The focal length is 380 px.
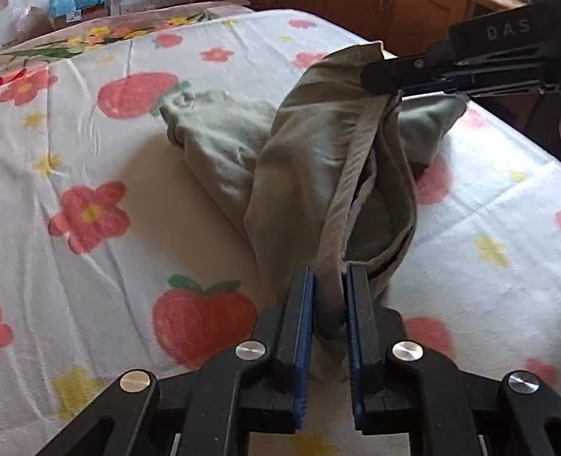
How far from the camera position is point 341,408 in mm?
148

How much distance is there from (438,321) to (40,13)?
197.1cm

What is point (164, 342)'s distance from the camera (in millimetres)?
165

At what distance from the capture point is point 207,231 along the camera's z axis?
0.21m

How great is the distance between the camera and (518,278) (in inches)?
7.30

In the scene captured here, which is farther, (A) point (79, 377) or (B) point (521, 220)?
(B) point (521, 220)

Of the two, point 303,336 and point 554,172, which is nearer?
point 303,336

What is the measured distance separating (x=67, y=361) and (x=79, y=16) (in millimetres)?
1751

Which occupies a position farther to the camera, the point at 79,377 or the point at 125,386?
the point at 79,377

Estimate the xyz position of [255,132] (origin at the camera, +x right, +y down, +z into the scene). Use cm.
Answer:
(-1.6, -6.0, 23.4)

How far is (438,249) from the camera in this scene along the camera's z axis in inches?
7.77

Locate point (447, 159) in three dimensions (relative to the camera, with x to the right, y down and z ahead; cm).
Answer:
(12.1, -4.9, 25.2)

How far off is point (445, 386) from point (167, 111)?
0.23 m

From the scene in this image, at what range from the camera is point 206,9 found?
3.882 feet

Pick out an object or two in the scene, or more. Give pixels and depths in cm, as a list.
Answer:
- grey-green pants [339, 156]: 16.7 cm
- bed [35, 156]: 23.6 cm

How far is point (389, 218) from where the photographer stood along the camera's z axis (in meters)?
0.17

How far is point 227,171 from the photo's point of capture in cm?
20.7

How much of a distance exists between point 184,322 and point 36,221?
0.391 ft
